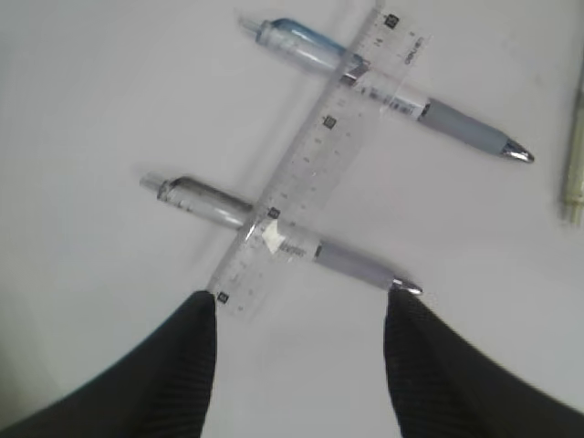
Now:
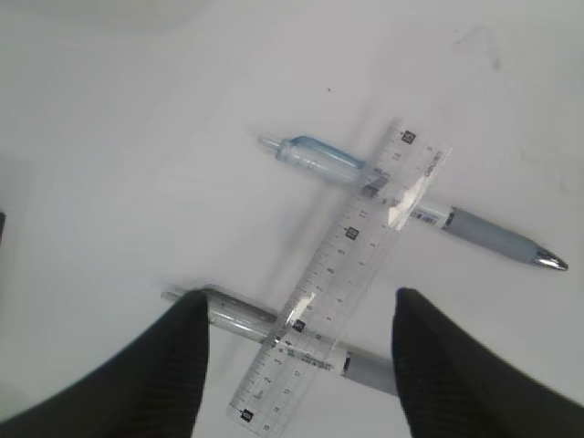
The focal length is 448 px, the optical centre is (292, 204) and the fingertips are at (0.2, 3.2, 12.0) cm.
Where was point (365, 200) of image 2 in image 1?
[344, 88]
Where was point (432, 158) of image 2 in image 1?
[413, 44]
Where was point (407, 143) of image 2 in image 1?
[390, 28]
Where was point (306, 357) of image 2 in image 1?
[280, 243]
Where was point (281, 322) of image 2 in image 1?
[257, 211]
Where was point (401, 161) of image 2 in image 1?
[383, 48]
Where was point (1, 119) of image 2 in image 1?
out of view
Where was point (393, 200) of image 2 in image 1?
[372, 89]
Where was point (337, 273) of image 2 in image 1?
[312, 162]
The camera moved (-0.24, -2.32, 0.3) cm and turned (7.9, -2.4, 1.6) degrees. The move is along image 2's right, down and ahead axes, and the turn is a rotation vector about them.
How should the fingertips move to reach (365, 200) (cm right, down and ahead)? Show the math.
Match in image 1: (344, 88)
Lens distortion: small
Corrected for the turn = (344, 88) rotated by (-7.9, 2.4, -1.6) degrees = (359, 150)
Parallax in y = 150 − 200 = -50 px
Pixels from centre = 150 − 204 = -54 px
Depth = (focal length × move down − pixels from centre × move ahead) ÷ parallax = (448 × (-2.32) − (-54) × 0.3) ÷ (-50) = (-1039.36 − (-16.2)) ÷ (-50) = -1023.16 ÷ (-50) = 20.5 cm
Right of the camera = (x − centre x) × depth ÷ focal length = (365 − 292) × 20.5 ÷ 448 = 3.3 cm
Down from the camera = (y − centre y) × depth ÷ focal length = (200 − 204) × 20.5 ÷ 448 = -0.2 cm
From the fingertips = (right, down, depth) − fingertips = (3.3, -0.2, 20.5) − (0.2, 3.2, 12.0) = (3.1, -3.4, 8.5) cm
Would closing now pinch that exact spot? no
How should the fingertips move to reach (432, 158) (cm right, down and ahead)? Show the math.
Match in image 1: (413, 44)
Lens distortion: small
Corrected for the turn = (413, 44) rotated by (-7.9, 2.4, -1.6) degrees = (425, 106)
Parallax in y = 106 − 158 = -52 px
Pixels from centre = 106 − 204 = -98 px
Depth = (focal length × move down − pixels from centre × move ahead) ÷ parallax = (448 × (-2.32) − (-98) × 0.3) ÷ (-52) = (-1039.36 − (-29.4)) ÷ (-52) = -1009.96 ÷ (-52) = 19.4 cm
Right of the camera = (x − centre x) × depth ÷ focal length = (432 − 292) × 19.4 ÷ 448 = 6.1 cm
Down from the camera = (y − centre y) × depth ÷ focal length = (158 − 204) × 19.4 ÷ 448 = -2.0 cm
From the fingertips = (right, down, depth) − fingertips = (6.1, -2.0, 19.4) − (0.2, 3.2, 12.0) = (5.9, -5.2, 7.4) cm
Would closing now pinch that exact spot? no
